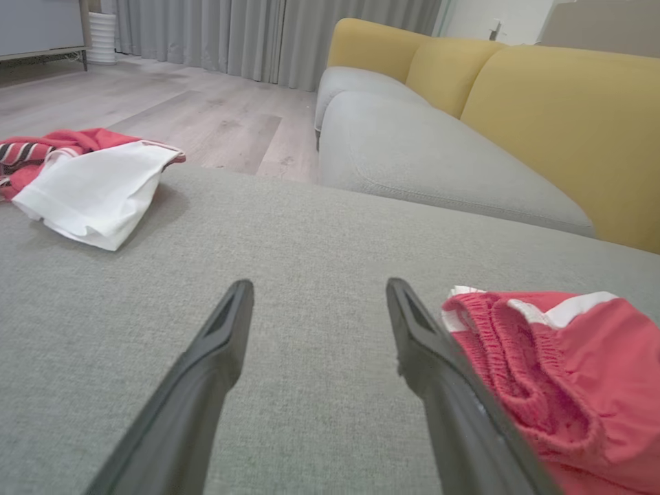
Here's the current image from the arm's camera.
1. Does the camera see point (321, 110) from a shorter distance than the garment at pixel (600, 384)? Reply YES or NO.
NO
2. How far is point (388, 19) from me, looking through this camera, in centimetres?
The camera is 333.1 centimetres from point (388, 19).
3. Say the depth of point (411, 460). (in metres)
The camera is 0.172 metres from point (411, 460).
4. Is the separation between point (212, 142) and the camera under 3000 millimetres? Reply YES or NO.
YES
